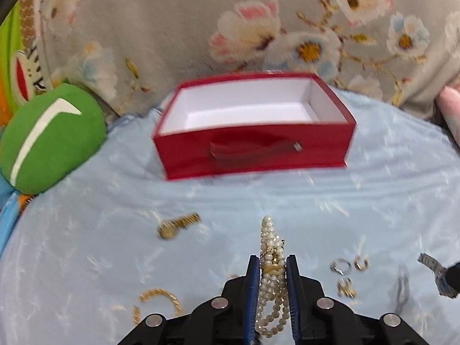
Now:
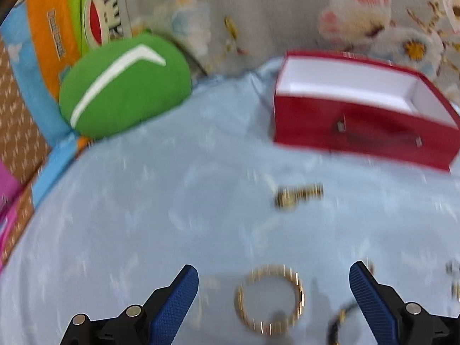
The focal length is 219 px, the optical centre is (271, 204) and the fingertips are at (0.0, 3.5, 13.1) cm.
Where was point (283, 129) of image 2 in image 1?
[168, 164]
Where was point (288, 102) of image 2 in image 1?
[165, 141]
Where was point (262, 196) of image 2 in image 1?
[151, 230]
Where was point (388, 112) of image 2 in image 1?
[259, 127]
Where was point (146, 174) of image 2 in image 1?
[71, 222]
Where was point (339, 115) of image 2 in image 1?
[210, 143]
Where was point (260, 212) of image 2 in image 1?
[149, 243]
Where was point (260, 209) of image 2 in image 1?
[149, 241]
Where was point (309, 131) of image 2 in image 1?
[191, 161]
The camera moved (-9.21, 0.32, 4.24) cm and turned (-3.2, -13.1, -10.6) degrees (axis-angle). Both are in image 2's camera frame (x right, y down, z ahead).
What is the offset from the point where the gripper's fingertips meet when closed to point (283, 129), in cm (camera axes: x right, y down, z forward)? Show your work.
In image 1: (168, 164)
Lens distortion: too large to triangulate
Depth ≈ 30.9 cm
Right of the camera ≈ 1.8 cm
Down from the camera ≈ -11.1 cm
Offset = (right, down, depth) - fingertips = (1.8, -11.1, 30.9) - (0.0, 3.5, 13.1) = (1.8, -14.6, 17.8) cm
Between the fingers? no
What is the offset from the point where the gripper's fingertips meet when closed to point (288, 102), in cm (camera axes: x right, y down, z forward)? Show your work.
In image 1: (165, 141)
Lens distortion: too large to triangulate
Depth ≈ 27.0 cm
Right of the camera ≈ 2.3 cm
Down from the camera ≈ -13.6 cm
Offset = (right, down, depth) - fingertips = (2.3, -13.6, 27.0) - (0.0, 3.5, 13.1) = (2.3, -17.1, 13.9) cm
Between the fingers? no
